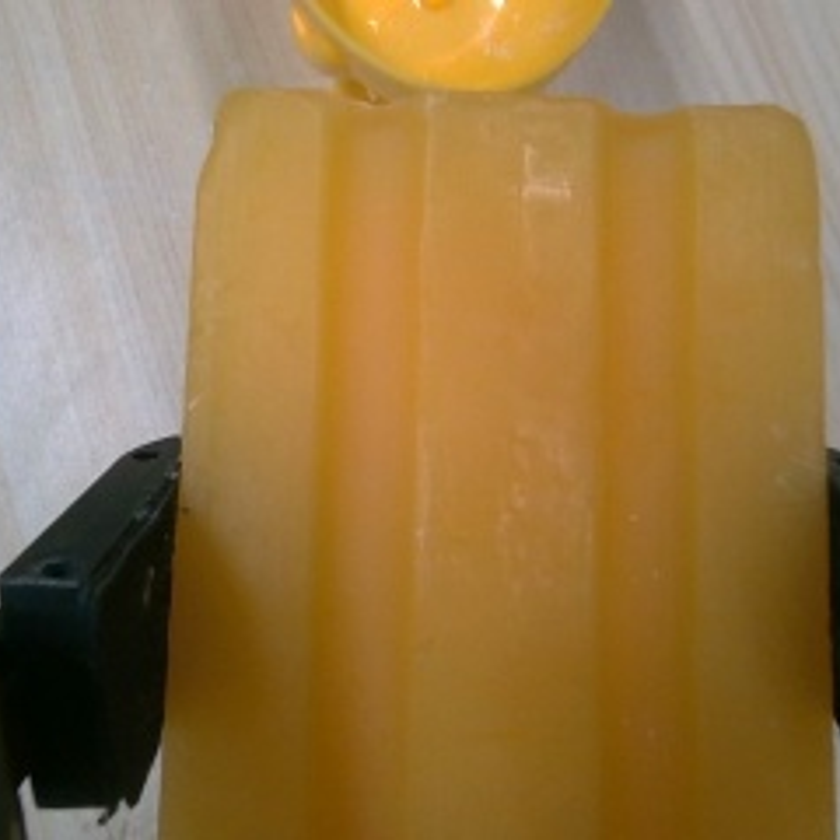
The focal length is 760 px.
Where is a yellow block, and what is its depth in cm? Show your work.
Location: (498, 579)
Edge pixels: (187, 465), (820, 465)
Size in the image = 820 - 187 = 633 px
Physical size ~ 6.8 cm
Depth = focal length * physical size / size in the image = 760 * 6.8 / 633 = 8.2 cm
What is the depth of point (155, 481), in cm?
8.4
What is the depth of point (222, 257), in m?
0.082
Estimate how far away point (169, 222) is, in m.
0.183
